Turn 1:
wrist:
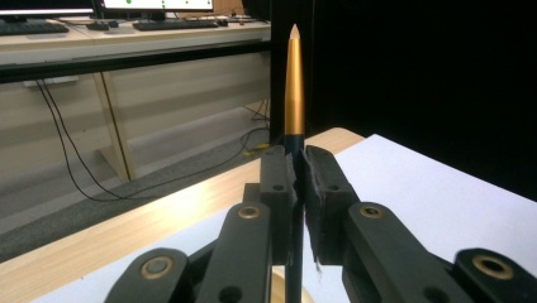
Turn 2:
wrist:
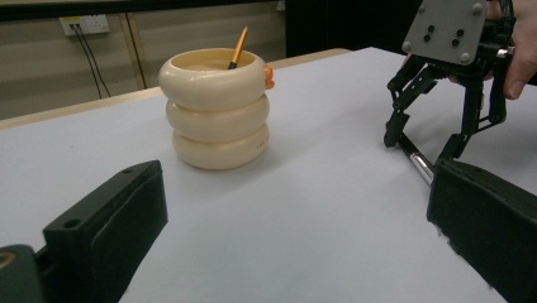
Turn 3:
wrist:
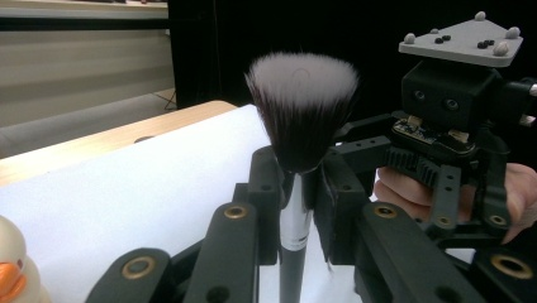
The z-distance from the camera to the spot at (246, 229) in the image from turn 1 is 0.2 feet.
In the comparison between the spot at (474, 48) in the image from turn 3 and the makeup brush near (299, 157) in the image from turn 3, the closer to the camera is the makeup brush near (299, 157) in the image from turn 3.
